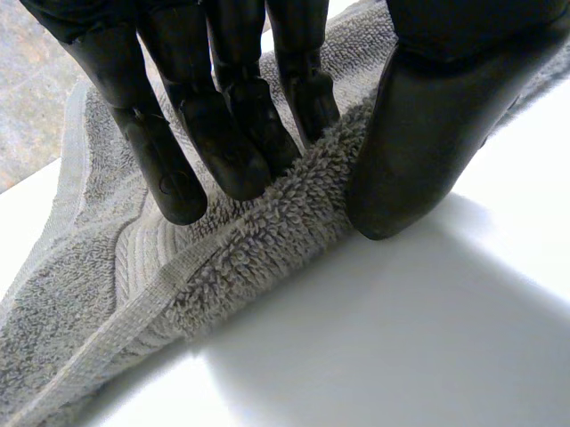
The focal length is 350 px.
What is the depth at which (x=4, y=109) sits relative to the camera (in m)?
0.55

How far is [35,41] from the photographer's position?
1.740ft

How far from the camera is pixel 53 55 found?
0.55 meters

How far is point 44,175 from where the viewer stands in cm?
56.3

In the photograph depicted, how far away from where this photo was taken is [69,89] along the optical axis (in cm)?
57.1

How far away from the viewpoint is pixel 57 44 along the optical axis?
0.54 m

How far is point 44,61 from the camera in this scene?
54.4cm

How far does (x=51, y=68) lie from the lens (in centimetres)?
55.0

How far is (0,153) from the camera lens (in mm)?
568
